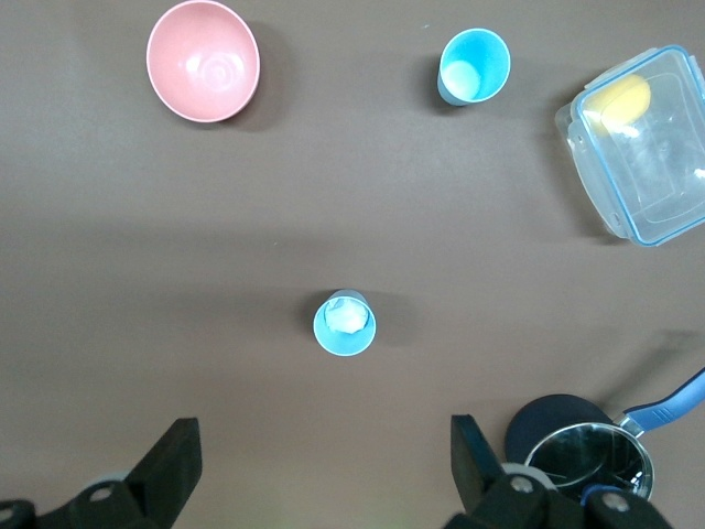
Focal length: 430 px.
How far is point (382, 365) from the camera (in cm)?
61.8
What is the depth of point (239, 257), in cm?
59.2
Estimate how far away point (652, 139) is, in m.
0.499
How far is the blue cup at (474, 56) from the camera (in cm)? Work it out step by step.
Real span ≈ 8.7 cm
Edges: (474, 29), (474, 101)
Span in the image = 101 - 29 = 72 px
Distance from the camera = focal length × real span / span in the image = 430 × 8.7 / 72 = 52.0 cm
